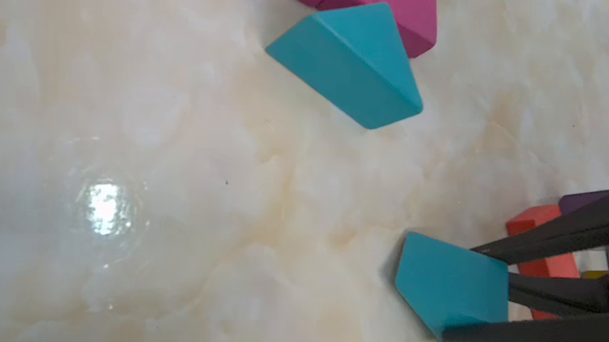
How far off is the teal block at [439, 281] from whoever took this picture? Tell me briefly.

The teal block at [439, 281] is at a depth of 17.3 centimetres.

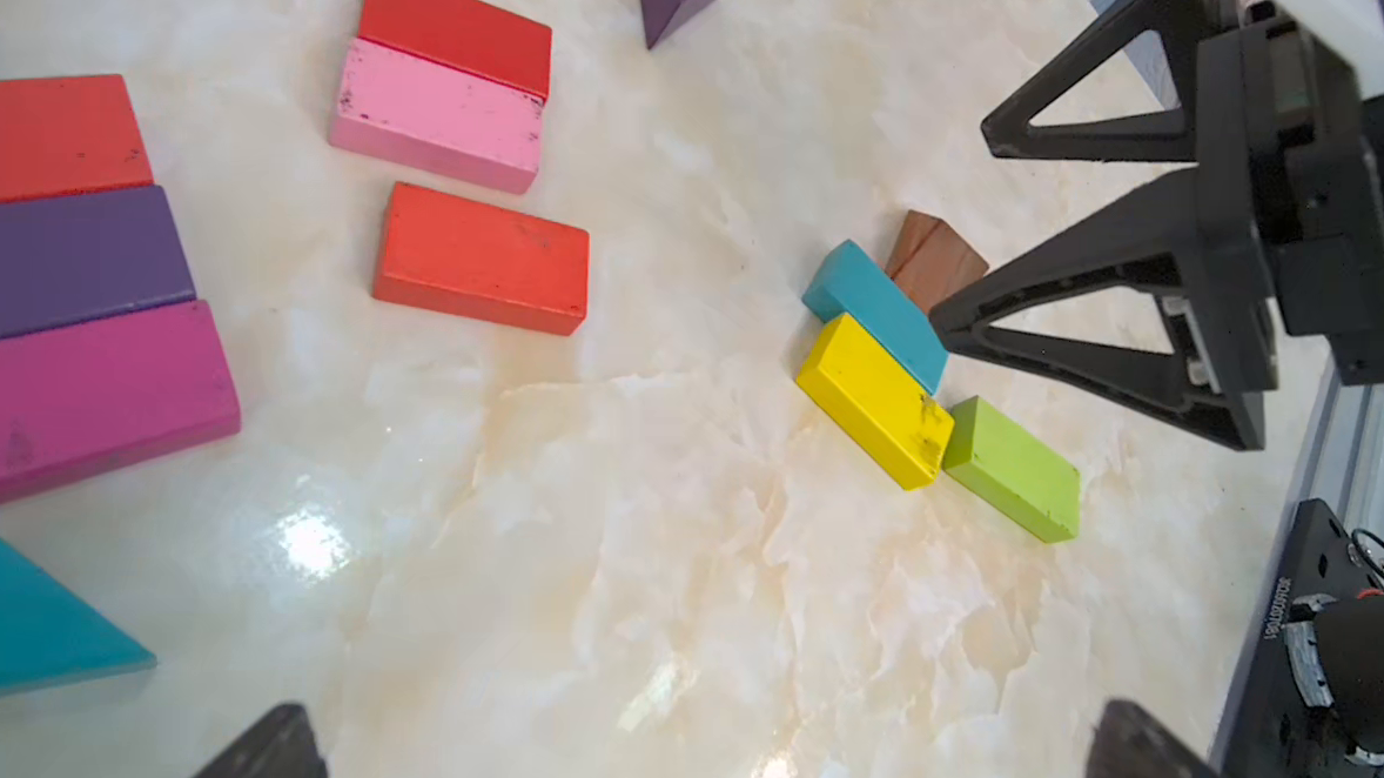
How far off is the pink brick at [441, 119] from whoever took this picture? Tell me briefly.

The pink brick at [441, 119] is at a depth of 24.2 centimetres.

